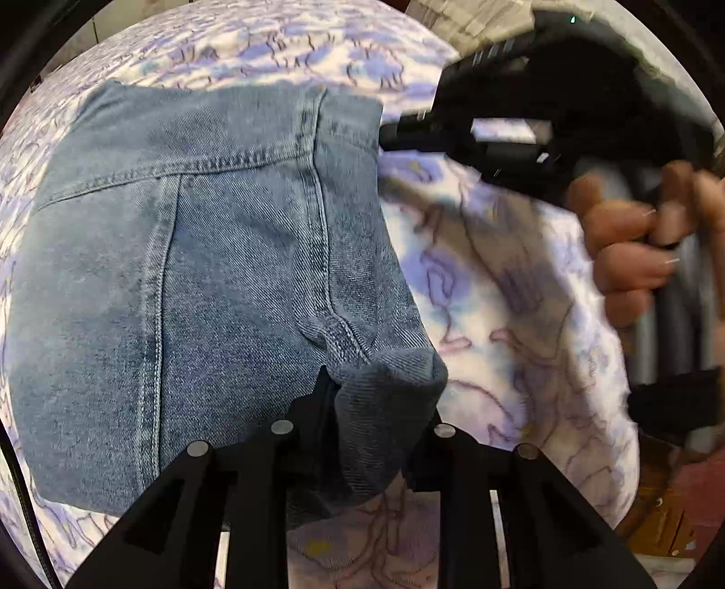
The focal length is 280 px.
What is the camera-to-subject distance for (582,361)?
0.166m

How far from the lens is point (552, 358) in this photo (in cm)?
16.1

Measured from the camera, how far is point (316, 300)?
0.403 ft

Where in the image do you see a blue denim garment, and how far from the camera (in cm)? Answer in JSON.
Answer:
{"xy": [190, 272], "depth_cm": 11.5}

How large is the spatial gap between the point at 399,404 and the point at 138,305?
123 millimetres

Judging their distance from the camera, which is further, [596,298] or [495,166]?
[596,298]

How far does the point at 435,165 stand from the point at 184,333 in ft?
0.659

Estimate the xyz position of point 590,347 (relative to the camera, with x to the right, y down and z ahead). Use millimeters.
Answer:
(190, 34, 172)

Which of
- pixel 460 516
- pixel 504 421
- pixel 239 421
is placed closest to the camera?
pixel 460 516

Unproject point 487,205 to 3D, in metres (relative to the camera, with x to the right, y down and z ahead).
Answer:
(0.097, -0.079, 0.189)

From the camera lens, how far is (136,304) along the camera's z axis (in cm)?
10.1

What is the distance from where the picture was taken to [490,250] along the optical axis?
0.583 ft

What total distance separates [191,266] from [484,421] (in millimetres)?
179

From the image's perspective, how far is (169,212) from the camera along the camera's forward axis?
11.5 centimetres

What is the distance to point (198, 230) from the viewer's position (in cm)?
12.0

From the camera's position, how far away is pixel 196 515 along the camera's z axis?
0.043 m

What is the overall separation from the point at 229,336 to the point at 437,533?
0.525ft

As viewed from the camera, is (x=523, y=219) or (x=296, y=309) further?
(x=523, y=219)
